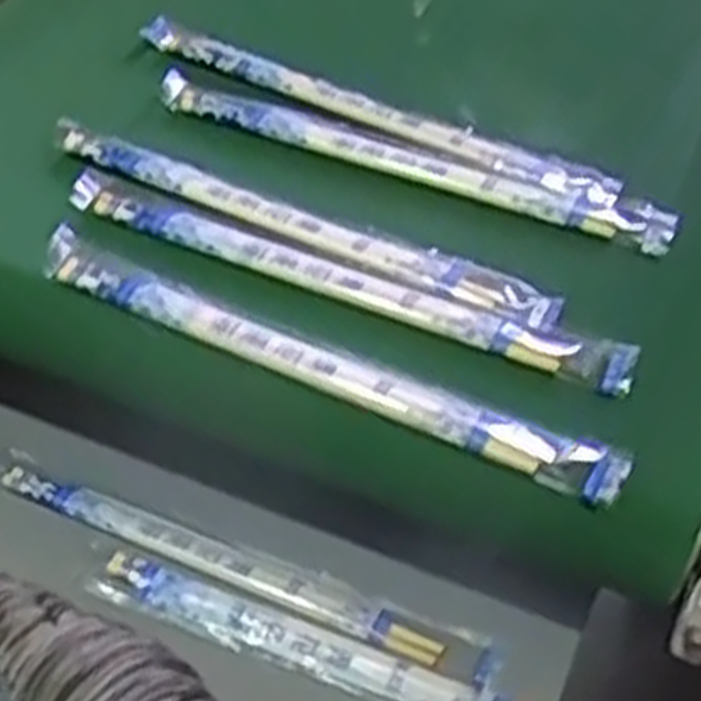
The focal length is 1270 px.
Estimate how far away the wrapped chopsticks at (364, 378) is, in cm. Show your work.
Endpoints: (46, 244), (622, 486)
True span ~ 22.3 cm
Span in the image = sqrt((622 - 46)**2 + (486 - 244)**2) = 625 px
Distance = focal length * true span / span in the image = 1270 * 22.3 / 625 = 45.3 cm
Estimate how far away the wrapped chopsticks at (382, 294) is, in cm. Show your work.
Endpoints: (70, 193), (632, 374)
True span ~ 22.3 cm
Span in the image = sqrt((632 - 70)**2 + (374 - 193)**2) = 590 px
Distance = focal length * true span / span in the image = 1270 * 22.3 / 590 = 48.0 cm
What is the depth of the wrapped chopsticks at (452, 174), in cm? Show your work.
Endpoints: (160, 79), (675, 236)
True span ~ 22.2 cm
Span in the image = sqrt((675 - 160)**2 + (236 - 79)**2) = 538 px
Distance = focal length * true span / span in the image = 1270 * 22.2 / 538 = 52.4 cm
